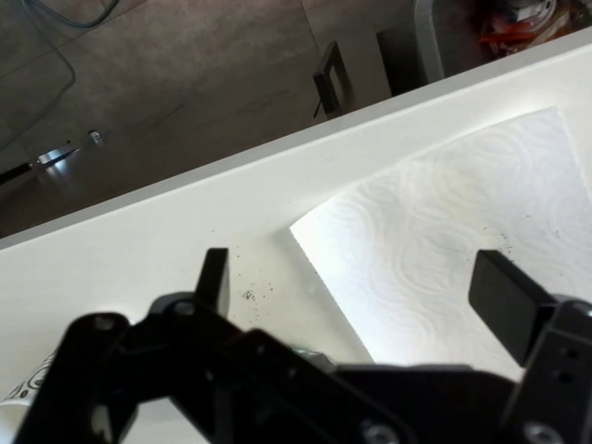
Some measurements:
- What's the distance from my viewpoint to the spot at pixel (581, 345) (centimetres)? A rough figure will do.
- Roughly 10 cm.
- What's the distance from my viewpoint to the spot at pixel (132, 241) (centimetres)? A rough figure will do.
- Roughly 35 cm.
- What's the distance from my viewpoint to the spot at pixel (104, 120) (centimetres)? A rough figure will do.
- Roughly 116 cm.
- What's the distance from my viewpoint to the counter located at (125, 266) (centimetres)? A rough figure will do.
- Roughly 37 cm.
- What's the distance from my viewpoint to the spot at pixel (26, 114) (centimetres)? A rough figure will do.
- Roughly 118 cm.
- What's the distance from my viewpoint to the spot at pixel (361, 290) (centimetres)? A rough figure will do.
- Roughly 34 cm.
